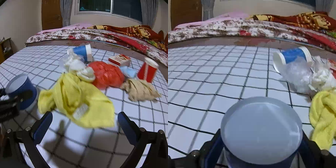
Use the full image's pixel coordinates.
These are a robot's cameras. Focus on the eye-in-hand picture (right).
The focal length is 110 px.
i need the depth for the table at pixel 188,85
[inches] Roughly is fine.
9
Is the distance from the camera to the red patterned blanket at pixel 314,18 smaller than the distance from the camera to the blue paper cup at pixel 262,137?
no
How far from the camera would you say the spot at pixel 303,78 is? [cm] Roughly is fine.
19
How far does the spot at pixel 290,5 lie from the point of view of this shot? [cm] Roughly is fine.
150
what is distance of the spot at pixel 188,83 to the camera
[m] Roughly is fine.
0.23
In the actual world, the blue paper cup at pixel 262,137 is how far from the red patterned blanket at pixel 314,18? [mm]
1599
